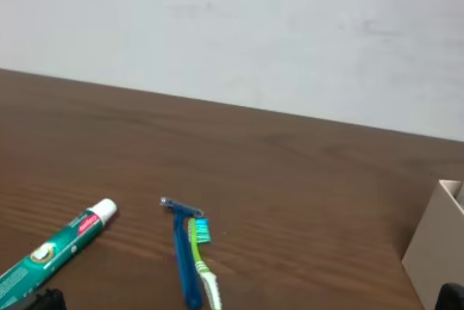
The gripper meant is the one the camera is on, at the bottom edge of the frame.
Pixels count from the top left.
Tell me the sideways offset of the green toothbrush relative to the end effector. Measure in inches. left by 1.6
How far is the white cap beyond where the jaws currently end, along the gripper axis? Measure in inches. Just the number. 8.9
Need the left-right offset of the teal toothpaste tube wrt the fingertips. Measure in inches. left by 6.2
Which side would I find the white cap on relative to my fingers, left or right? left
